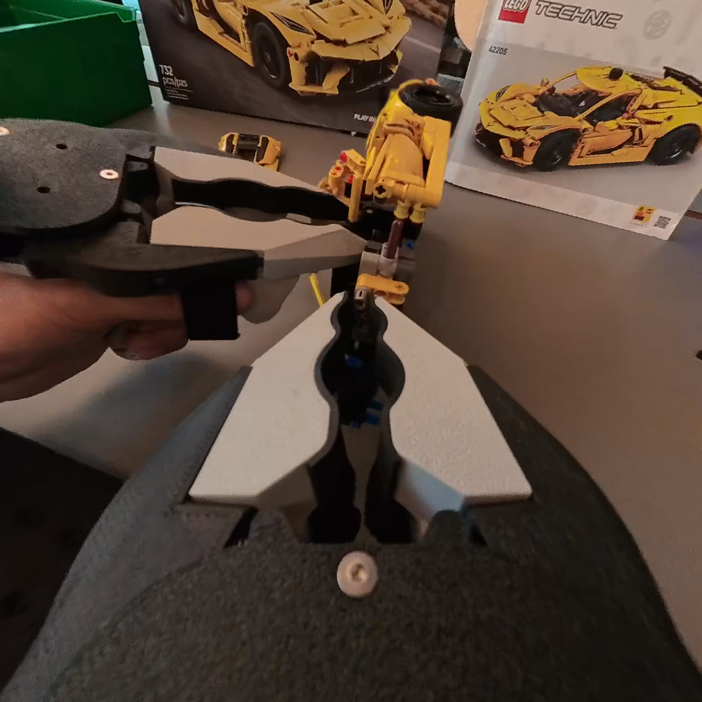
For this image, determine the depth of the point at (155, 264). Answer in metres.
About 0.123 m from the camera.
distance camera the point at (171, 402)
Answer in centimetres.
About 21.6 cm from the camera.
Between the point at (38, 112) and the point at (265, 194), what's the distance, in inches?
Straight line: 15.5 in.
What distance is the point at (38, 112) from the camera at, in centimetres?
The point at (38, 112) sits about 37.2 cm away.
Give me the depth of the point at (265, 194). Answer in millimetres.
Somewhere near 171 mm.
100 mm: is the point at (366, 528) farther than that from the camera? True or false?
True
